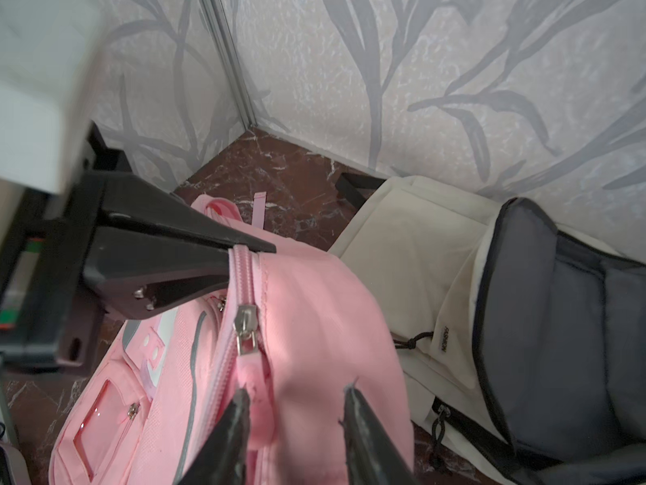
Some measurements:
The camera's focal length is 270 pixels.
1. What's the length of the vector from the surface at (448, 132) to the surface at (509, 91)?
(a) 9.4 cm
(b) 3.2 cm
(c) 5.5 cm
a
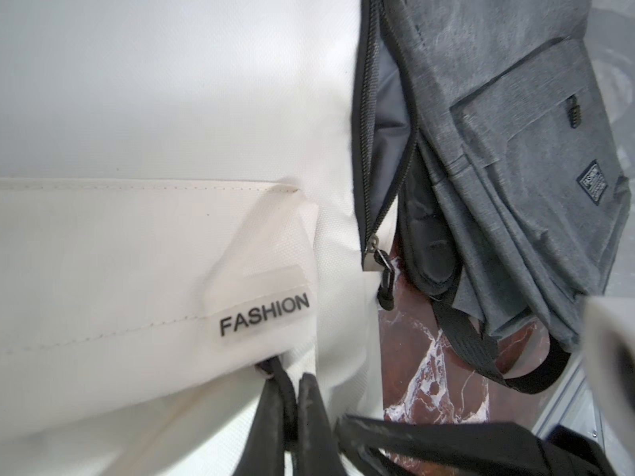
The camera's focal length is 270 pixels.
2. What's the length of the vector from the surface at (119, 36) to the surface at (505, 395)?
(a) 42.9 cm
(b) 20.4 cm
a
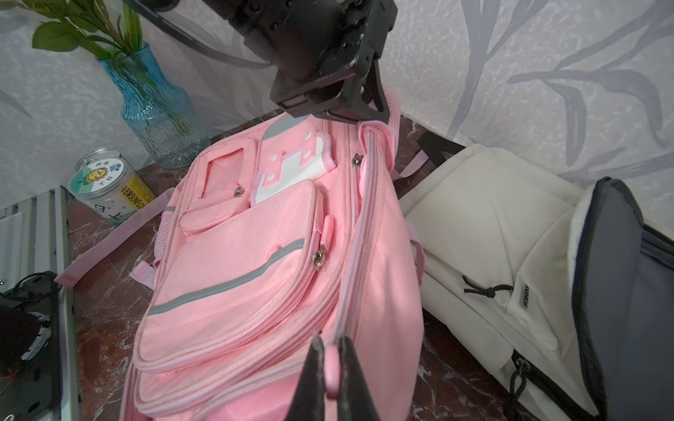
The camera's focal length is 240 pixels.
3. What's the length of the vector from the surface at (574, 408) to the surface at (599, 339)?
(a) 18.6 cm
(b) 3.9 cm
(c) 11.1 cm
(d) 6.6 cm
d
